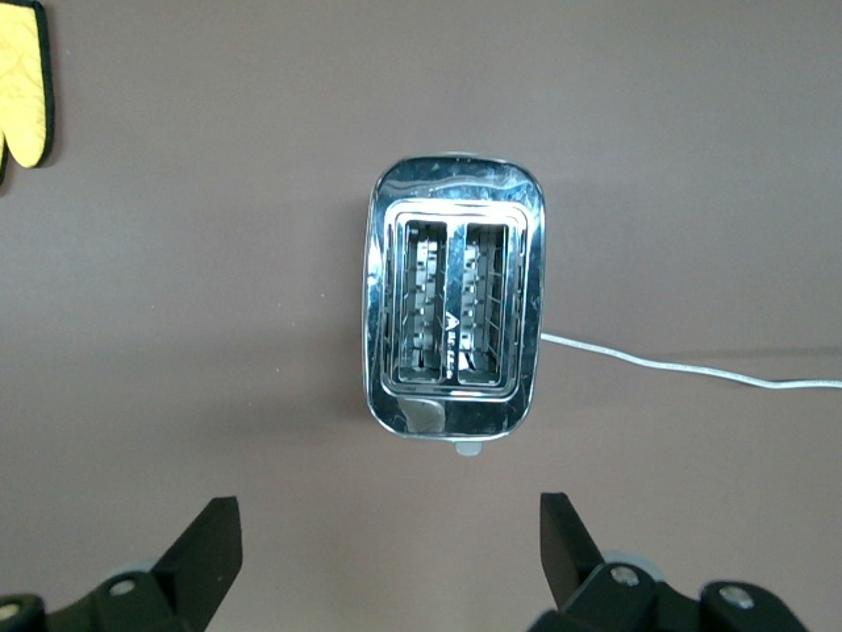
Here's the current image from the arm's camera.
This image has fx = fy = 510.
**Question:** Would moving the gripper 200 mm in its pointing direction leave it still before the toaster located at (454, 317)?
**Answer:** Yes

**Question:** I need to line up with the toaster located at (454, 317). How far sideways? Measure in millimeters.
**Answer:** Right by 40 mm

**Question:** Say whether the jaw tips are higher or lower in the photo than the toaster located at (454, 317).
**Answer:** Lower

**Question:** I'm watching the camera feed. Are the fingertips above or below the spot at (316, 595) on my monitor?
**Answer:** Above

